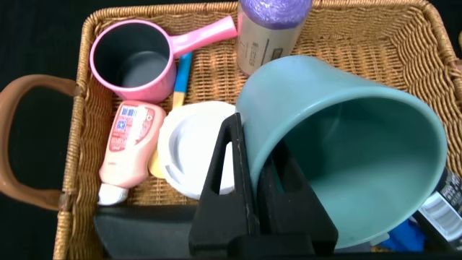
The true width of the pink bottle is 4.6 cm.
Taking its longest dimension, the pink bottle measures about 10.9 cm.
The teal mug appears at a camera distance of 13.7 cm.
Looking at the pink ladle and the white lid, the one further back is the pink ladle.
